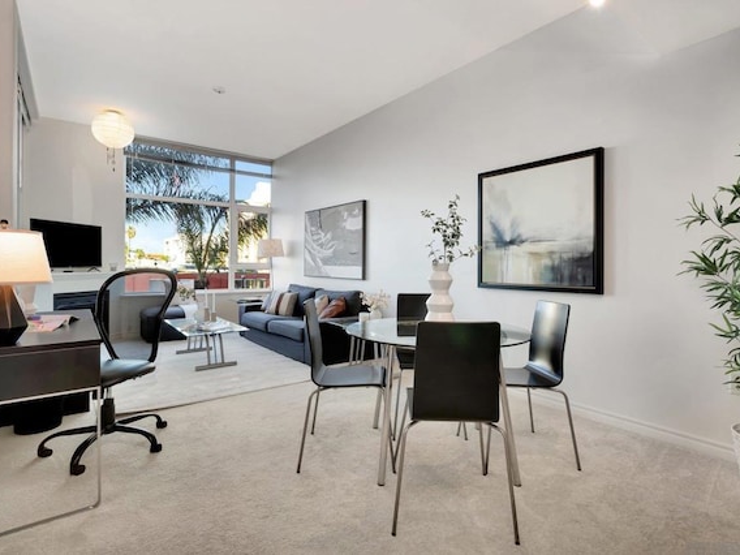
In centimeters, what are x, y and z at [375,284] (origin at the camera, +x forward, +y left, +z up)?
(494, -7, -9)

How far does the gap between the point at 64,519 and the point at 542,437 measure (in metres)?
2.60

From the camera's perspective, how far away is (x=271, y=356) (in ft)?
15.9

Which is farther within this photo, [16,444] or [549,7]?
[549,7]

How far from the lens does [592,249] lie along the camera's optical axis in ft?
9.61

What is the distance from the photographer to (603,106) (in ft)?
9.52

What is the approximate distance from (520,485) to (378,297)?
1.85 metres

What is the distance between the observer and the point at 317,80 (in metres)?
4.15

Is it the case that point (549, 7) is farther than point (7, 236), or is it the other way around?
point (549, 7)

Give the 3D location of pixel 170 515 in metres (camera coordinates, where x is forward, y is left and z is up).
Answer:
(1.80, 0.89, -1.05)

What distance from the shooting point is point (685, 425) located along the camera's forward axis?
2.52 metres

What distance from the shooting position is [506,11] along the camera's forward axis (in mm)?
2999

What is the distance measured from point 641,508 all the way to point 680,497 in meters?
0.27

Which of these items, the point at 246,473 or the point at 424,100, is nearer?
the point at 246,473

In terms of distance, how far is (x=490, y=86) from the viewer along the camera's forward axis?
3.62 meters

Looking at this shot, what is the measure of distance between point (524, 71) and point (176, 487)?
378 centimetres

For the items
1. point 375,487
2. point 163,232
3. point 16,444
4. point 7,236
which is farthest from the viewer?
point 163,232

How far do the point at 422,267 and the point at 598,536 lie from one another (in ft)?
9.45

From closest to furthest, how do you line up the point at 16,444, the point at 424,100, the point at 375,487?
the point at 375,487, the point at 16,444, the point at 424,100

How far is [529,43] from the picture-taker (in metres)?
3.33

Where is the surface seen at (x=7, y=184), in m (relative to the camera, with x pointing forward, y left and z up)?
(2.76, 2.48, 0.64)

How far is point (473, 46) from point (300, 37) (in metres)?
1.48

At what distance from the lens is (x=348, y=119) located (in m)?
5.29
